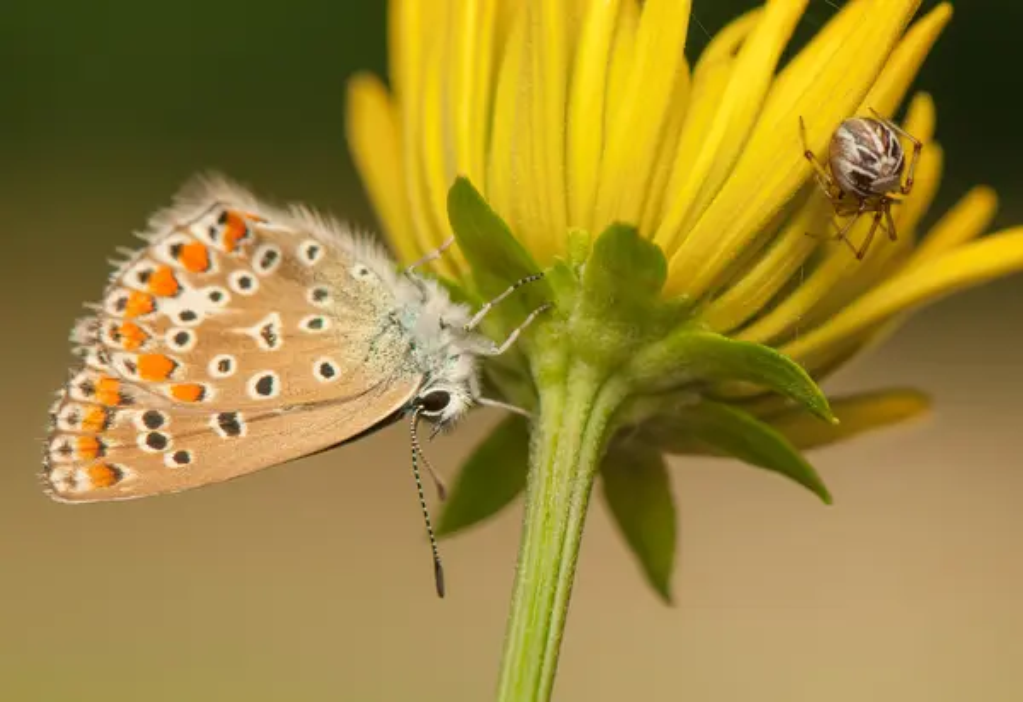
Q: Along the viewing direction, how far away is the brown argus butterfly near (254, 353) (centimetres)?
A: 8.3
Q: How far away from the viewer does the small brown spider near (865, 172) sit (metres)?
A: 0.075
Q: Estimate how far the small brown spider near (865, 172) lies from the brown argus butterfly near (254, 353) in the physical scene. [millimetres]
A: 23
